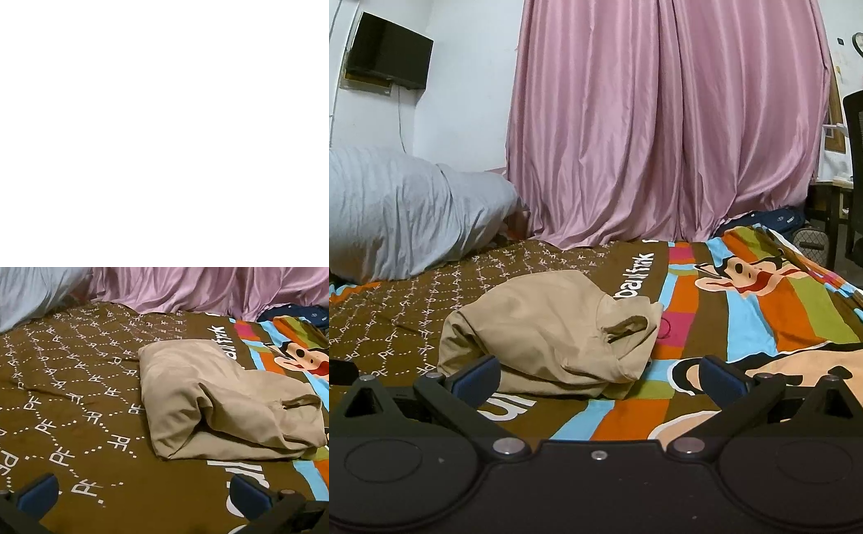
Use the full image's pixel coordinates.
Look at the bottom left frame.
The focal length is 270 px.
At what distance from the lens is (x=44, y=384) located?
0.462 m

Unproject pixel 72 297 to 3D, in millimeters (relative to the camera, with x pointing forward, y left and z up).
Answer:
(1241, 459, 530)

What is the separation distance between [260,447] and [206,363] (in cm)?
17.8

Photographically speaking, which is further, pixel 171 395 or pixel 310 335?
pixel 310 335

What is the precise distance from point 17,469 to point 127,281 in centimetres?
124.3

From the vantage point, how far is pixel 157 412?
321 mm

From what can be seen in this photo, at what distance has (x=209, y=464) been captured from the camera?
31.4 centimetres

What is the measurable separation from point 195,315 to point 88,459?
993mm

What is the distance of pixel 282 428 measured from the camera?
0.338m

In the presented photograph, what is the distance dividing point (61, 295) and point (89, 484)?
88.0 centimetres

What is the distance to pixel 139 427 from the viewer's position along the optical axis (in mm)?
378

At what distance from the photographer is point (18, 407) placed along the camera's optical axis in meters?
0.381

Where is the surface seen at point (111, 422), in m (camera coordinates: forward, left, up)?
(0.379, 0.077, -0.032)

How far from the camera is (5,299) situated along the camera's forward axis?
27.88 inches

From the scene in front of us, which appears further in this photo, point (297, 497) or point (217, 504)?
point (217, 504)

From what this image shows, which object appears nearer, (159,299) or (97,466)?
(97,466)

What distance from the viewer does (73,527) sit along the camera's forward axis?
0.617 ft
